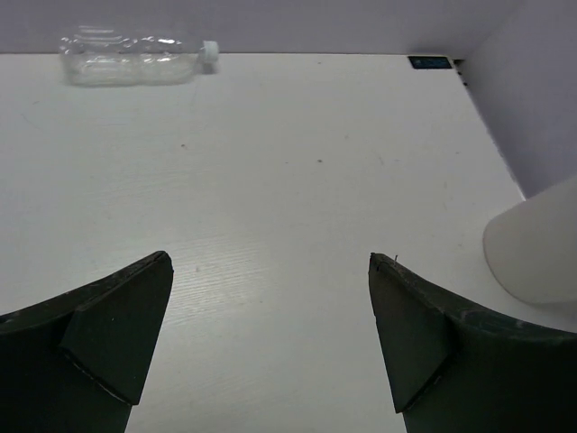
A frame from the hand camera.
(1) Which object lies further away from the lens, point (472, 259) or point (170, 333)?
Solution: Point (472, 259) is deeper.
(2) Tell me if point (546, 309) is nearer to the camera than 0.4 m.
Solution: no
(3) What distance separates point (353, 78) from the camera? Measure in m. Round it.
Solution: Close to 0.65 m.
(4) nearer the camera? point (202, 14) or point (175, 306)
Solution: point (175, 306)
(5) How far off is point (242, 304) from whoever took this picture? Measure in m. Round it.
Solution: Approximately 0.44 m.
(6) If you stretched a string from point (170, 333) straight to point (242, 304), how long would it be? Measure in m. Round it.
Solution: About 0.09 m, straight-line.
